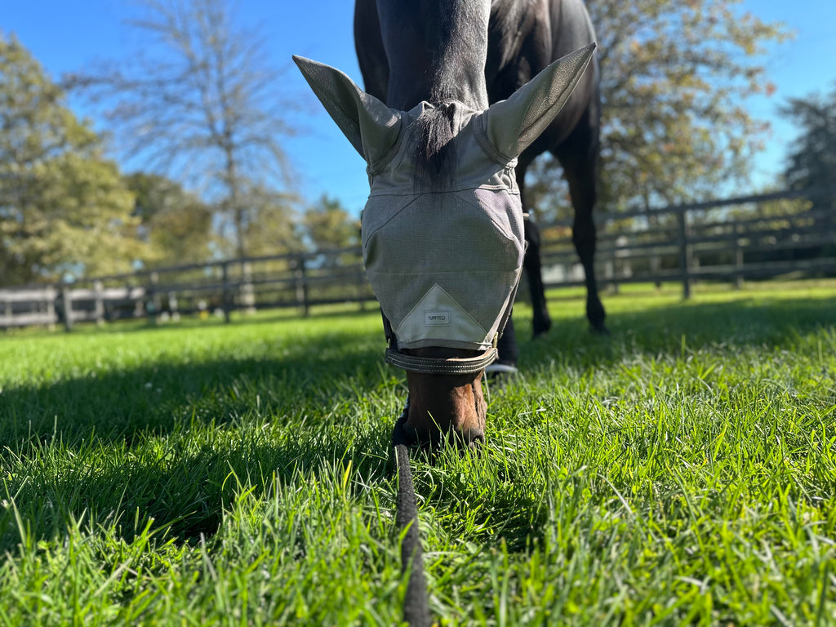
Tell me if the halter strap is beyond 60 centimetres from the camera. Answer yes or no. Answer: Yes.
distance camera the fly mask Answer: 99.6 centimetres.
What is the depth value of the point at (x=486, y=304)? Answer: 101.2 centimetres.
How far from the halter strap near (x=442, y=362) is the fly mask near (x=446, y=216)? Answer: 21.8 centimetres.
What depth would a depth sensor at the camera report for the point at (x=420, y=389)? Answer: 104.4 centimetres.
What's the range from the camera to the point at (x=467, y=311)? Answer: 100.3 centimetres.
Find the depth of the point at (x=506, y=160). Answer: 105.6 centimetres.
